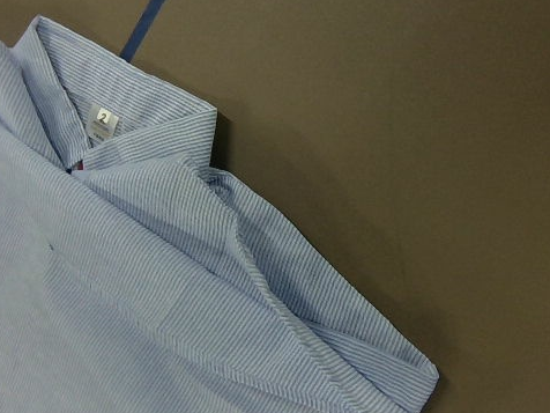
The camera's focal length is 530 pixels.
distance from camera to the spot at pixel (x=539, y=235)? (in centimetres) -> 27.1 centimetres.
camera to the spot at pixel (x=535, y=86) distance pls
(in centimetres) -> 26.7 centimetres.
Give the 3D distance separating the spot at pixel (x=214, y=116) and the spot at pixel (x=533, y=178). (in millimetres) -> 188 millimetres.
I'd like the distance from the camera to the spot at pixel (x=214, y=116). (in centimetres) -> 33.3 centimetres.
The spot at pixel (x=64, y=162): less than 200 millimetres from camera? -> No.
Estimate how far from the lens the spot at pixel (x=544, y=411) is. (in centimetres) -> 27.6 centimetres.
